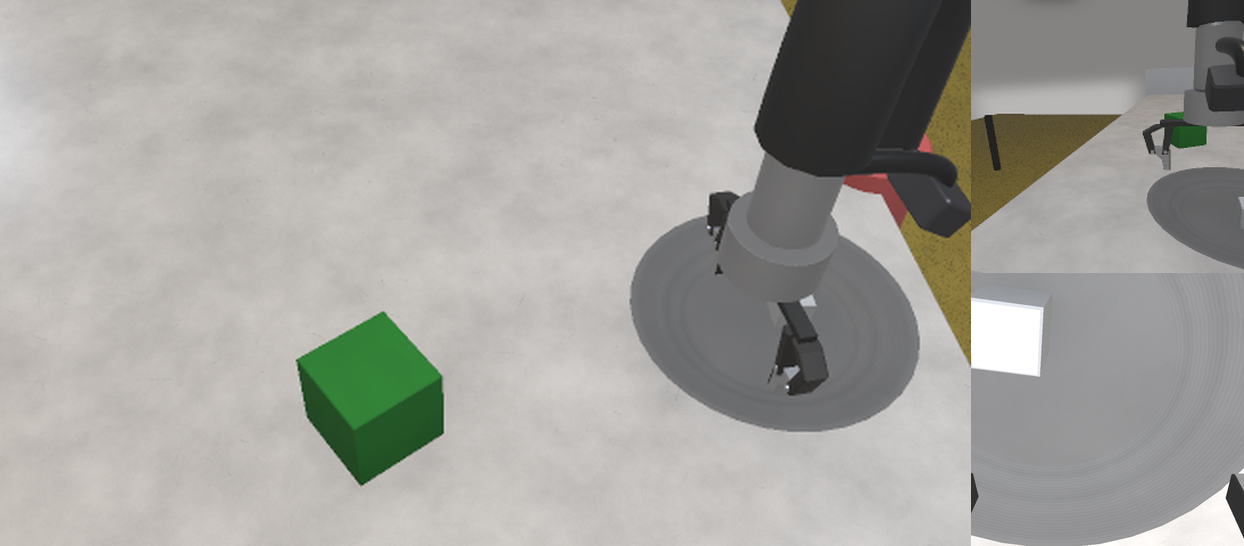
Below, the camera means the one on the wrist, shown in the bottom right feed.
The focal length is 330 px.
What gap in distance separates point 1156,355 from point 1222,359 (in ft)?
0.084

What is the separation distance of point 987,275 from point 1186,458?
0.112m

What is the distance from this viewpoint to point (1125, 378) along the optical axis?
0.462 feet

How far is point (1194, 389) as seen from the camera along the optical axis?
140mm

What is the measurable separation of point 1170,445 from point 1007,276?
3.84 inches

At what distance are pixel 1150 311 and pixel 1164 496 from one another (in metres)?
0.086

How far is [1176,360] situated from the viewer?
0.137 meters

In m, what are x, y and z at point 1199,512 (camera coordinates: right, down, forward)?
(0.051, 0.058, 0.188)

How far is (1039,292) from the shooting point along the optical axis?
120mm

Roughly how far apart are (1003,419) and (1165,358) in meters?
0.077

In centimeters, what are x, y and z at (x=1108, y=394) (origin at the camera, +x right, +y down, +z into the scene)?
(0.0, -0.7, 14.4)

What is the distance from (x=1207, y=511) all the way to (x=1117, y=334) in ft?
0.378

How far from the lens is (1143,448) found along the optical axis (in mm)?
156

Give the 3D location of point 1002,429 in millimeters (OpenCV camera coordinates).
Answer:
(-49, 9, 153)

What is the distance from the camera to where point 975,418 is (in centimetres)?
14.9

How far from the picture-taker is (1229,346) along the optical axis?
12.7cm

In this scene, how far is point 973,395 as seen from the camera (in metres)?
0.143

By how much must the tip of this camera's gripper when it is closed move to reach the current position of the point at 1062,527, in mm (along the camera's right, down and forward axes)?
(-21, 33, 49)

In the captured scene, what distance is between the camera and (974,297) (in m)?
0.101
